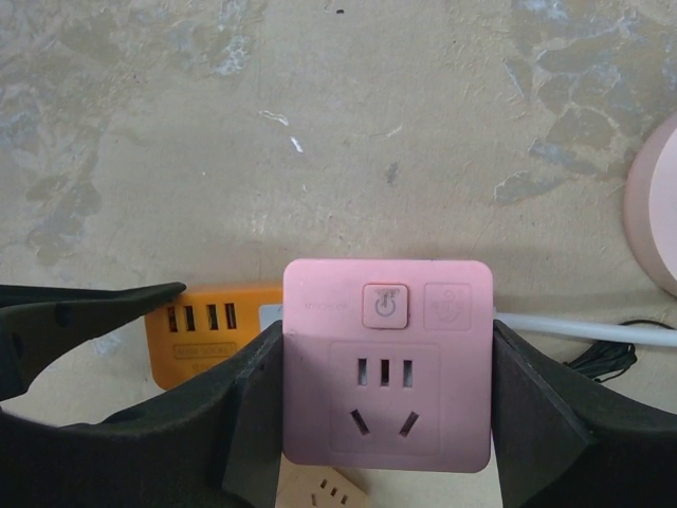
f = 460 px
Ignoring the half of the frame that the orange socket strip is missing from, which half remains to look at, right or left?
left
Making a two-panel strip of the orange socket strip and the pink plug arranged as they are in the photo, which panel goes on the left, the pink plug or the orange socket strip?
the orange socket strip
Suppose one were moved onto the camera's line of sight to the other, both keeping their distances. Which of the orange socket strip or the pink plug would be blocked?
the orange socket strip
